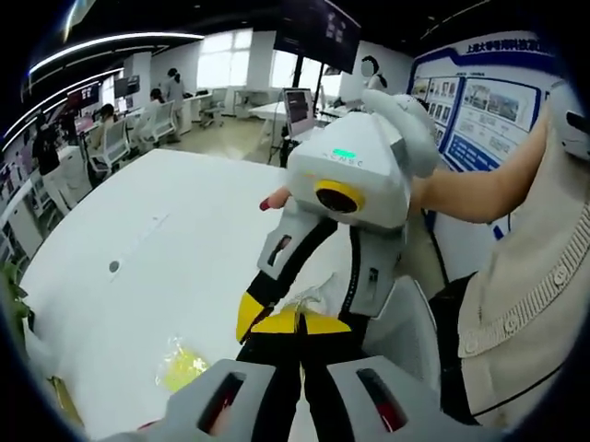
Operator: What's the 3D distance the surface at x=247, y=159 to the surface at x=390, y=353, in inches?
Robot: Roughly 109.2 in
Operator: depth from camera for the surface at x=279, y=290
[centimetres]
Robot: Roughly 13.7 cm
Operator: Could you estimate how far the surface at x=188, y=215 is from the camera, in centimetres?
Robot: Roughly 53.2 cm
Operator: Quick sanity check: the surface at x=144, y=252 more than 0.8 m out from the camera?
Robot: No
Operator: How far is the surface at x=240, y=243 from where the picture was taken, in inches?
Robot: Roughly 19.1 in
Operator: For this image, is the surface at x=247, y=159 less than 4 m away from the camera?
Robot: Yes
